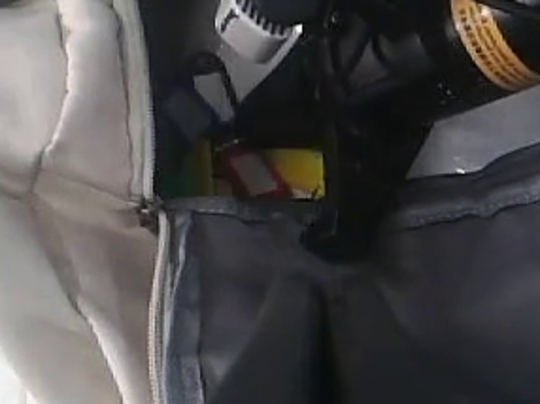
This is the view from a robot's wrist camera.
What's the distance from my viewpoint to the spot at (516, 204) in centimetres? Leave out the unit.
37.2
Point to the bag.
(12, 117)
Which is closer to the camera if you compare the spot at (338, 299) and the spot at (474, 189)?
spot at (338, 299)
